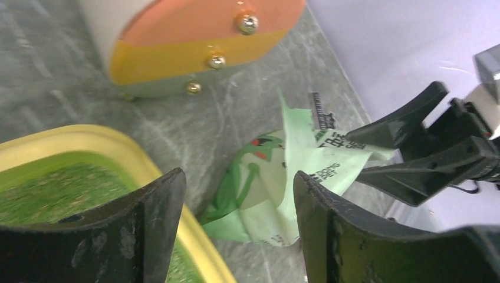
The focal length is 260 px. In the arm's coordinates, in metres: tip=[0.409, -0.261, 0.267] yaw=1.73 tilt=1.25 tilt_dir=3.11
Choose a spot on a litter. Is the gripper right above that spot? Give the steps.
Litter: at (259, 194)
Where the gripper would land: (154, 202)
Gap right in the picture ~ 0.109 m
Gap up in the picture ~ 0.008 m
Picture right, in the arm's axes = (cos(yaw), sin(yaw)) = (cos(1.73), sin(1.73)) = (-0.159, 0.987)
Picture up, in the arm's axes = (-sin(yaw), cos(yaw)) = (-0.987, -0.159)
Move = gap right * picture right + gap up * picture up = 0.109 * (-0.159, 0.987) + 0.008 * (-0.987, -0.159) = (-0.025, 0.106) m
Goal = tip + move = (0.409, -0.261) + (-0.025, 0.106) = (0.384, -0.155) m
Length of the move = sqrt((-0.025)**2 + 0.106**2) = 0.109 m
Lined up (within 0.02 m)? 0.109 >= 0.02, so no
